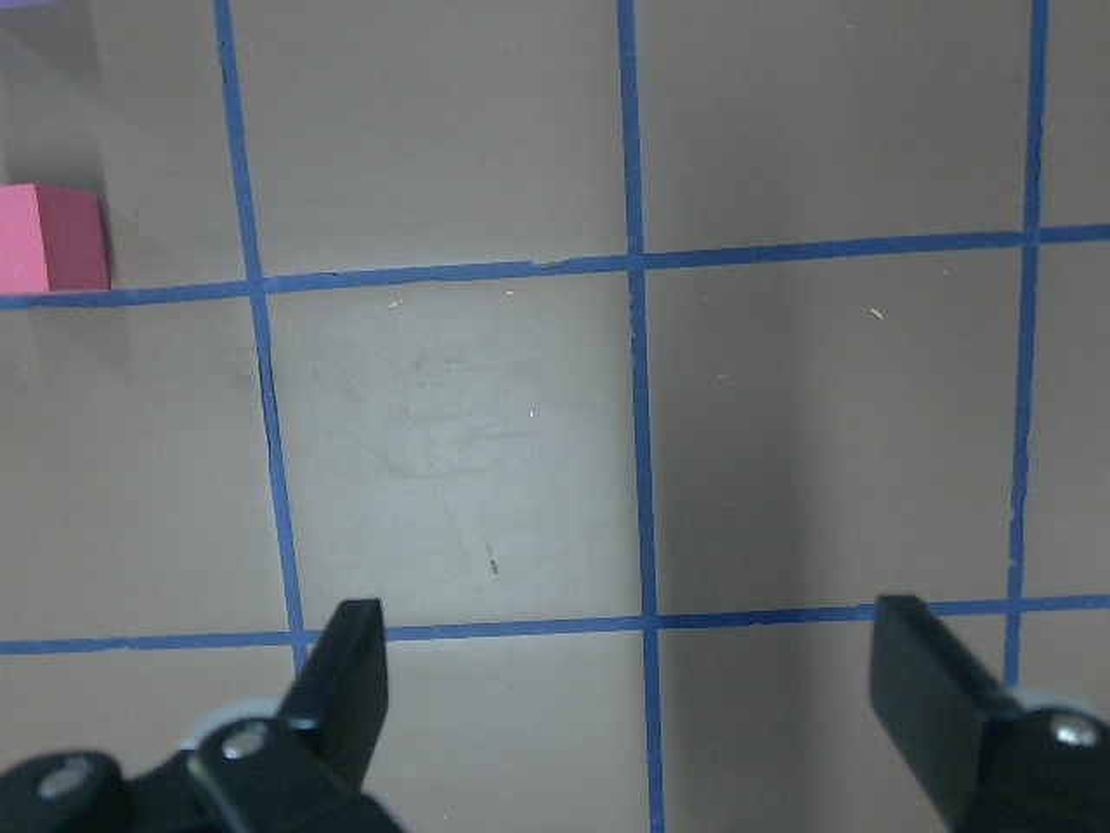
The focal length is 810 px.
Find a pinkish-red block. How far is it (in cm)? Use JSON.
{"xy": [52, 233], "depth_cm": 46.1}
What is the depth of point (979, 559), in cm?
53.1
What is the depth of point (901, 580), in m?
0.535
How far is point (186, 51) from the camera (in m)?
0.484
